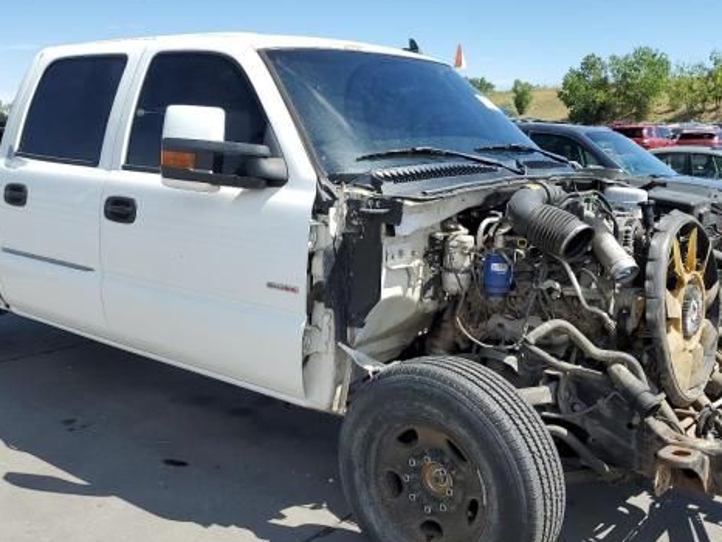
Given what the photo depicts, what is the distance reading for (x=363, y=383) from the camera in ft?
11.3

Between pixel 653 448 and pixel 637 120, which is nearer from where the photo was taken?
pixel 653 448

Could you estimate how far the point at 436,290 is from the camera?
354 centimetres

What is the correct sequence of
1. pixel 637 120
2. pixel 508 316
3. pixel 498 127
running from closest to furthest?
1. pixel 508 316
2. pixel 498 127
3. pixel 637 120

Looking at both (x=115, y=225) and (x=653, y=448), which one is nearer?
(x=653, y=448)

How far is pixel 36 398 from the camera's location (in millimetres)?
5176

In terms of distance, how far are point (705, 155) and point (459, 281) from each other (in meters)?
11.3

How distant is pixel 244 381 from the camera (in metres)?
3.73

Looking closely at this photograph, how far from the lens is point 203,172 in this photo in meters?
3.44

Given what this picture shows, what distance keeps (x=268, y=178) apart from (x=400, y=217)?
0.60 meters

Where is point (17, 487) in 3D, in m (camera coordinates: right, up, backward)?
(-1.62, -1.02, -3.94)

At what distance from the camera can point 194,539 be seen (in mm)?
3516

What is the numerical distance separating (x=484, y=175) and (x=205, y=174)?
1.19 metres

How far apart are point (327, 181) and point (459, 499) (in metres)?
1.30

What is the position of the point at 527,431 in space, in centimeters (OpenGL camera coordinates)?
(56, -54, -284)

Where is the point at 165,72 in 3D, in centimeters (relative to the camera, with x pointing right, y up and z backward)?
(-94, 95, -405)

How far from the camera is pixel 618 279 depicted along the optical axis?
3126mm

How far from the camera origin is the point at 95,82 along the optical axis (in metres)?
4.39

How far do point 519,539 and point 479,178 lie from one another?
1.51 m

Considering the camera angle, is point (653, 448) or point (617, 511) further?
point (617, 511)

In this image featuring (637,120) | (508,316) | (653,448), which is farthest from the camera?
(637,120)

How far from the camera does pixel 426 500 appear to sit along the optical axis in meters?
3.09

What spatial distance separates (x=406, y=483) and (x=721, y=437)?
4.16 ft
